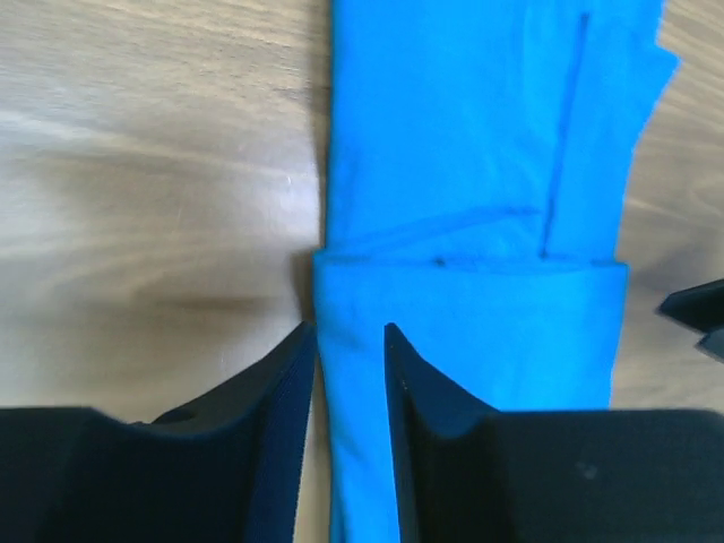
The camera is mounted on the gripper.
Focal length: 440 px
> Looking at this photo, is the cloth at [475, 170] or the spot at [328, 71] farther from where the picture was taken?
The cloth at [475, 170].
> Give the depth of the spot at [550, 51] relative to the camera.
Approx. 8.6 in.
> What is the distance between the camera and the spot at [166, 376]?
Approx. 6.4 in.
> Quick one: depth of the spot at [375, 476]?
Approx. 8.0 in.
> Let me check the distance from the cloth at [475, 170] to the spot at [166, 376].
Approx. 6.2 in.
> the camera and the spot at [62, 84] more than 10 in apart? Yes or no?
No.
